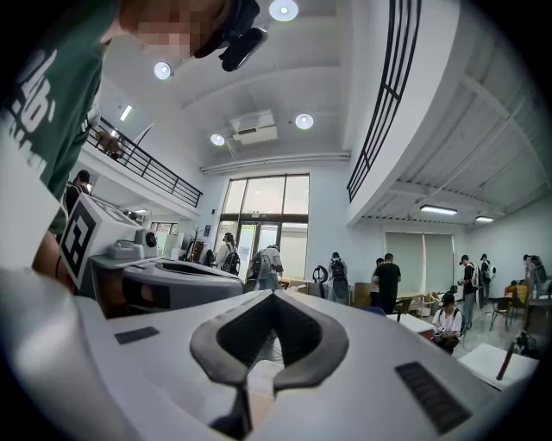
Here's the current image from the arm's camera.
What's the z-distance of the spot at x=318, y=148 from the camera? Approx. 3.98 m
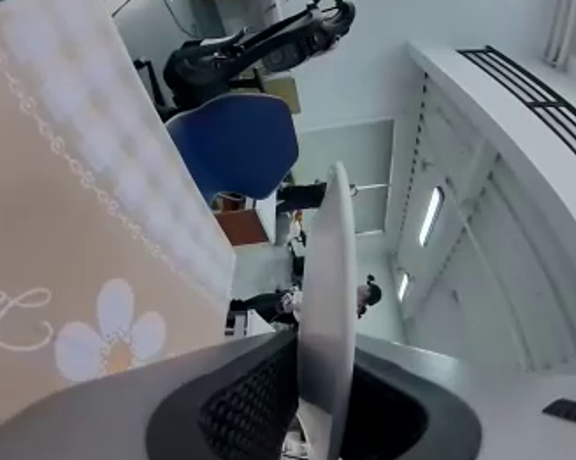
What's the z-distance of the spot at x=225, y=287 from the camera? Approx. 0.58 m
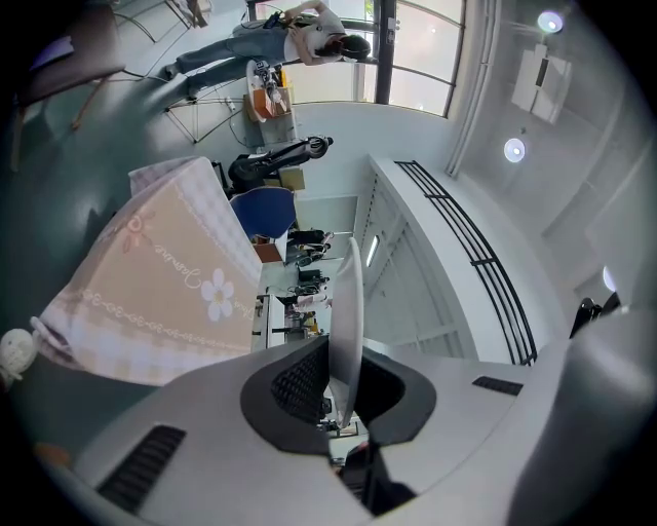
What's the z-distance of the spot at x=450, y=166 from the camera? Approx. 3.03 m
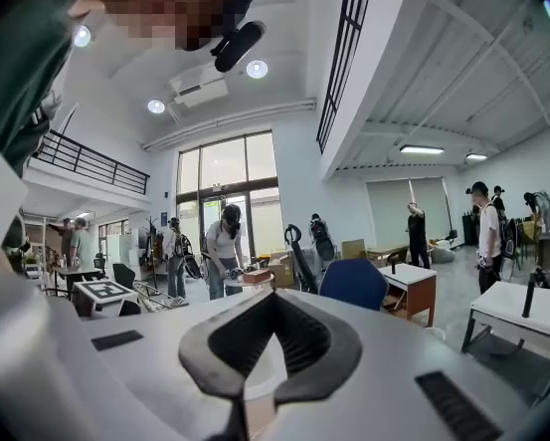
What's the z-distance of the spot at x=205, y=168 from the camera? Approx. 4.34 m
